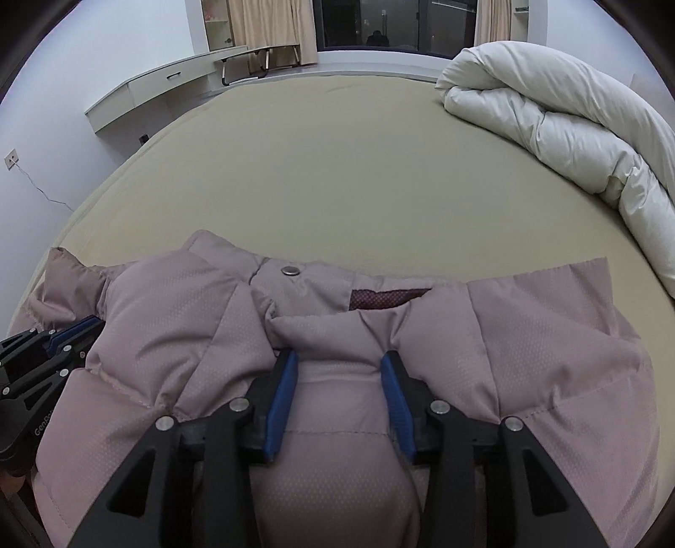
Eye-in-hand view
deeper object, the surface at [284, 73] vs the surface at [146, 321]: the surface at [284, 73]
extra camera distance the surface at [391, 117] compared to the surface at [298, 401]: 31.0 cm
more remote of the surface at [441, 264] and the surface at [355, 132]: the surface at [355, 132]
